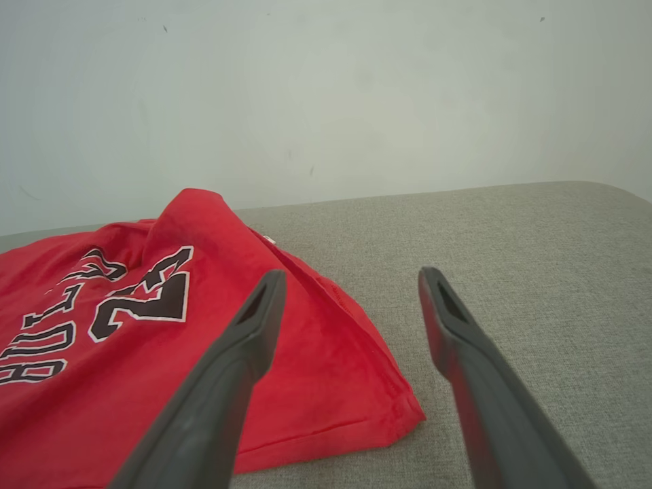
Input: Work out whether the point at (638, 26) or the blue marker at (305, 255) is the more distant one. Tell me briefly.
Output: I can't see the blue marker here.
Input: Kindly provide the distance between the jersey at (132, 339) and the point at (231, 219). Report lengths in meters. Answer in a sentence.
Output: Going straight from the jersey at (132, 339) to the point at (231, 219) covers 0.104 meters.
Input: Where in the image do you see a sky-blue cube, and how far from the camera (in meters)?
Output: The camera can't see the sky-blue cube from here.
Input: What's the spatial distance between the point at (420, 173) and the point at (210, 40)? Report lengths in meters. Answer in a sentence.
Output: In the real scene, the point at (420, 173) and the point at (210, 40) are separated by 0.378 meters, point to point.
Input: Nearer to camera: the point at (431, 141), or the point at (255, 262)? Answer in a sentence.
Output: Between the point at (431, 141) and the point at (255, 262), the one more in the foreground is the point at (255, 262).
